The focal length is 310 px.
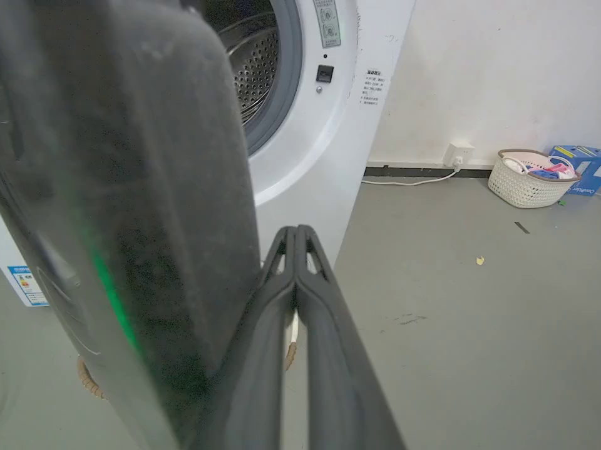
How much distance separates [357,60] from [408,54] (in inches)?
26.34

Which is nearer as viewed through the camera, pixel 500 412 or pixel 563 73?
pixel 500 412

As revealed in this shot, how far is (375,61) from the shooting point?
39.8 centimetres

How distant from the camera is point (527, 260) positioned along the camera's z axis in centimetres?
92.0

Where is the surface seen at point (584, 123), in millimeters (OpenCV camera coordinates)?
(1225, -439, 1239)

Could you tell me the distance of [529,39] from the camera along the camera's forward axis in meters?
0.958

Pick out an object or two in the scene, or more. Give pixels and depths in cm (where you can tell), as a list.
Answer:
- door (124, 157)
- blue box (584, 169): 121.9 cm

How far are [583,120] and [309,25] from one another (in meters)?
1.479

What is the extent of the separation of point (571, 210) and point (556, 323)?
71.4 centimetres

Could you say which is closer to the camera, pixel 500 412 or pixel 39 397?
pixel 39 397

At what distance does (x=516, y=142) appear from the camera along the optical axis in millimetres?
1228

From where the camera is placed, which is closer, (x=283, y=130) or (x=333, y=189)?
(x=283, y=130)

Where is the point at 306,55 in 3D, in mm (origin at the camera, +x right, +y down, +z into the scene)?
(8, -225, 396)

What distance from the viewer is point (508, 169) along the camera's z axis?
3.741ft

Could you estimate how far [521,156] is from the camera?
1.181m

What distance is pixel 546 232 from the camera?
1.051 metres

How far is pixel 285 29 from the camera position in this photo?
368 millimetres

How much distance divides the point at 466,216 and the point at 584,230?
474 millimetres
